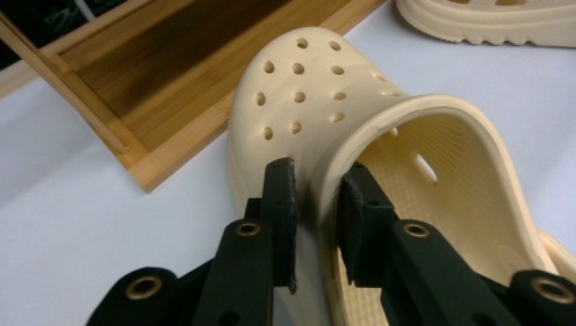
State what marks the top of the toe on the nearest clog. Rows of small round holes
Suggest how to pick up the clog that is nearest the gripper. Close the jaws gently on the rim of its opening and lift it straight up without squashing it.
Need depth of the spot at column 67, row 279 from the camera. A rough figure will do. 0.18 m.
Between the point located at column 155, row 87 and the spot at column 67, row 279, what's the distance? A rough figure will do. 0.16 m.
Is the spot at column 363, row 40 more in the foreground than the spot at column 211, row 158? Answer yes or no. No.
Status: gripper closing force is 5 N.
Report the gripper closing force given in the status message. The gripper closing force is 5 N.
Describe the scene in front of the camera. Black gripper jaws are positioned on either side of the rim of a cream clog resting on a white surface. A wooden box or rack with raised edges sits at the upper left, and part of another cream shoe is visible at the upper right.
